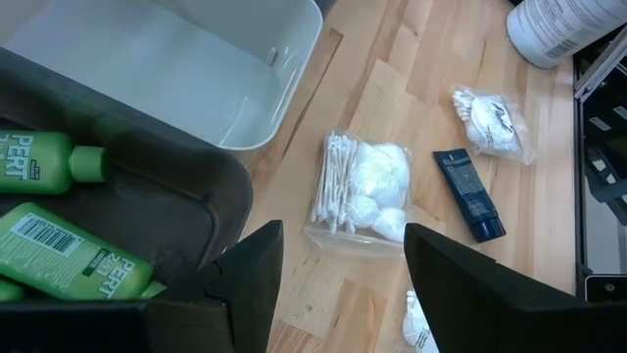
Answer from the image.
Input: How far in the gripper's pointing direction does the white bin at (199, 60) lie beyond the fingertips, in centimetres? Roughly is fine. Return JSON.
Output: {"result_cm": 19}
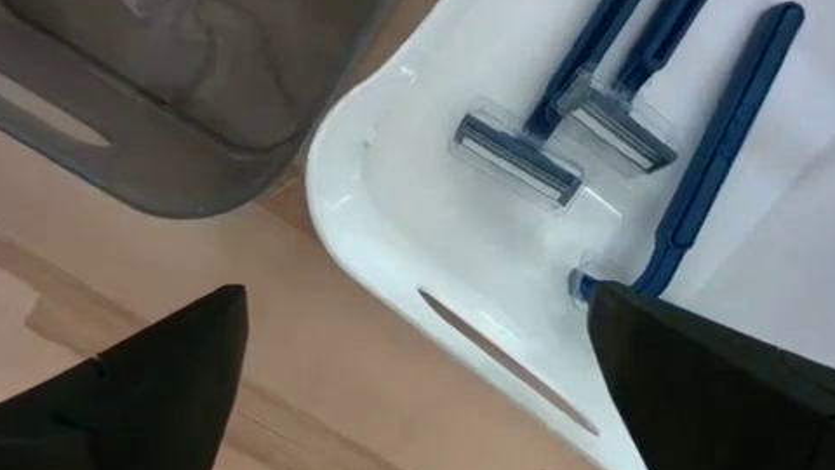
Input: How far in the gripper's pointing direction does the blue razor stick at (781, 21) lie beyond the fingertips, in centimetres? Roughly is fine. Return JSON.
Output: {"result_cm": 9}
